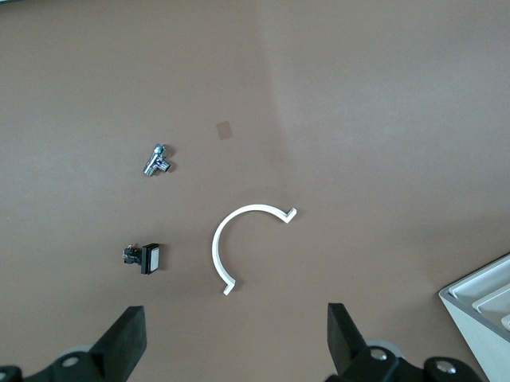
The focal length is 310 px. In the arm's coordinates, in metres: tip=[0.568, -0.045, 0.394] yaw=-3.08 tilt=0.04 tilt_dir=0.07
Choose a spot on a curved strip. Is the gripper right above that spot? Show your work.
Curved strip: pixel (272, 210)
Spot straight below the gripper: (260, 209)
Error right in the picture ~ 0.021 m
Error up in the picture ~ 0.000 m
Picture right, in the arm's axes = (cos(yaw), sin(yaw)) = (cos(-3.08), sin(-3.08)) = (-0.998, -0.062)
Picture up, in the arm's axes = (-sin(yaw), cos(yaw)) = (0.062, -0.998)
Move = error right * picture right + error up * picture up = 0.021 * (-0.998, -0.062) + 0.000 * (0.062, -0.998) = (-0.021, -0.001) m
New position = tip + move = (0.568, -0.045) + (-0.021, -0.001) = (0.547, -0.046) m
Length of the move = sqrt((-0.021)**2 + (-0.001)**2) = 0.021 m
Lined up (within 0.02 m)? 0.021 >= 0.02, so no
